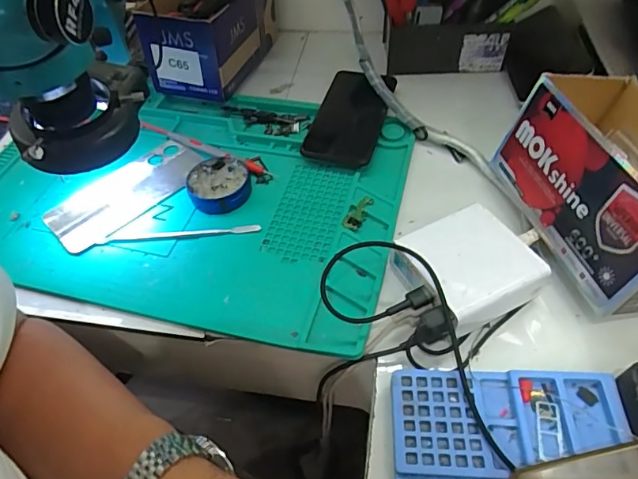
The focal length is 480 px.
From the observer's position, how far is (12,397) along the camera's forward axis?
0.29 meters

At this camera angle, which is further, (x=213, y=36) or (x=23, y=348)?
(x=213, y=36)

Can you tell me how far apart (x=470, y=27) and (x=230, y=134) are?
30.5cm

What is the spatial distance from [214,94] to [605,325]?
458 millimetres

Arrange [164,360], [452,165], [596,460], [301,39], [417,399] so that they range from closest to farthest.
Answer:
[596,460] < [417,399] < [164,360] < [452,165] < [301,39]

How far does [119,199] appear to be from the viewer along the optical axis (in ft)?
1.58

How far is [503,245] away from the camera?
1.240 feet

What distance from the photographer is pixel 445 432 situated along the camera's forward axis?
1.043ft

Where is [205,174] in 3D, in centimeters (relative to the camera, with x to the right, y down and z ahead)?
(-11.6, -6.6, 48.4)

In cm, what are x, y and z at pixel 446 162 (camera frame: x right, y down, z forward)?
(13.3, -8.0, 50.1)

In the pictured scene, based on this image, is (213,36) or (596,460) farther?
(213,36)

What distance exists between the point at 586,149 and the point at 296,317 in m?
0.25

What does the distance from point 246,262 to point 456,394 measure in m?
0.21

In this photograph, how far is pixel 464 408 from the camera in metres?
0.33

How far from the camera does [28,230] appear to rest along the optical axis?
1.521 feet

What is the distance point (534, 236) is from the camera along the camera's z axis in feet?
1.35

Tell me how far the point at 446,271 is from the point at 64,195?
38.8cm

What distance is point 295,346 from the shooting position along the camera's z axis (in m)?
0.37

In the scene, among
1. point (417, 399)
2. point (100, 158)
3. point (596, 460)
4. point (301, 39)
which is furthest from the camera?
point (301, 39)

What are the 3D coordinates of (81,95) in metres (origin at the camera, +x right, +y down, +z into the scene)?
(-0.181, -0.110, 0.362)

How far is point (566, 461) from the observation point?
27.7cm

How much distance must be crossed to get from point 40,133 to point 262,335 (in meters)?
0.23
